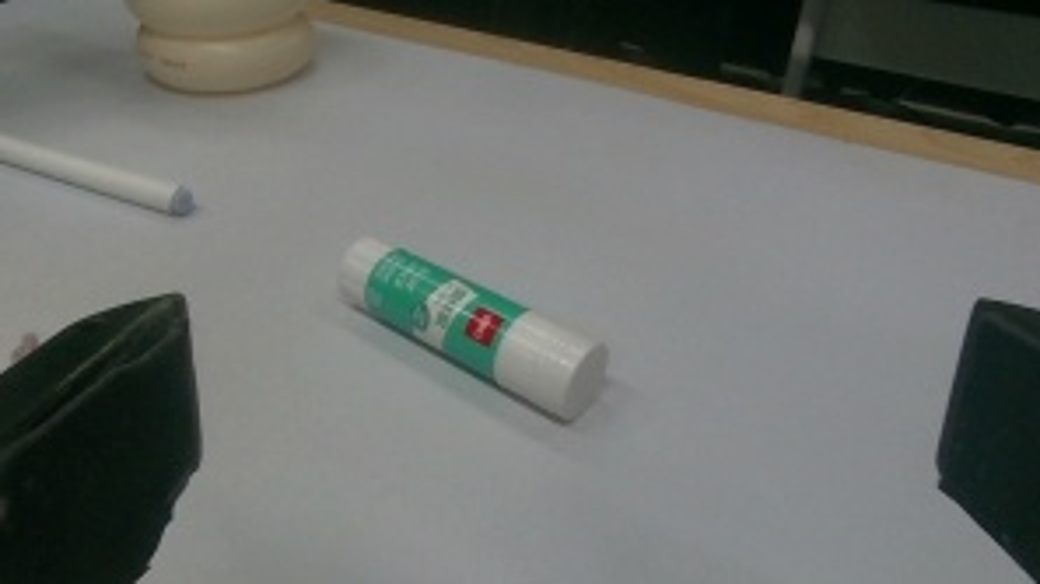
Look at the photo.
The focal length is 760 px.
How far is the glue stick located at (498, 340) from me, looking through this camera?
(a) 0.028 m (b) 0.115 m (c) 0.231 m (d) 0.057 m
c
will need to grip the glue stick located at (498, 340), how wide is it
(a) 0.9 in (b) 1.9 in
a
